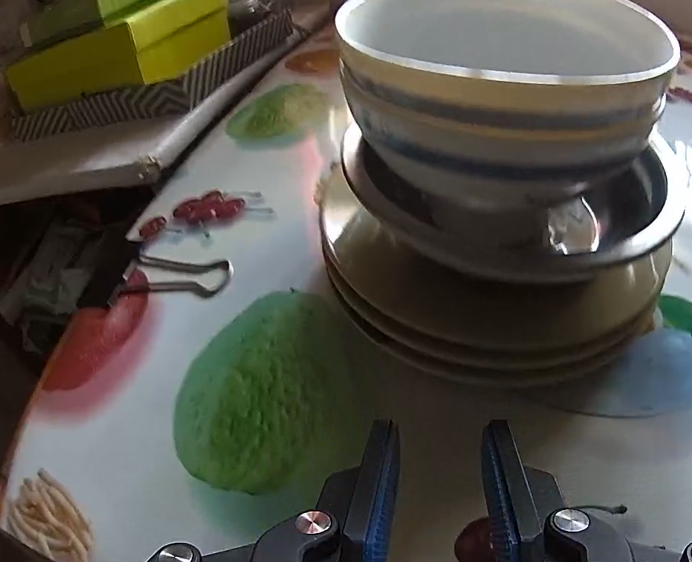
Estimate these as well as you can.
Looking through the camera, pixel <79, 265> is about 61.0 cm away.
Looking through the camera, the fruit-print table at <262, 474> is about 14.7 cm away.
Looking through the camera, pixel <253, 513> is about 13.8 cm away.
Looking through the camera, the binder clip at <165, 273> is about 22.9 cm away.
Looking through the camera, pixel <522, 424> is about 14.3 cm away.
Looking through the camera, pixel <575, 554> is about 6.0 cm away.
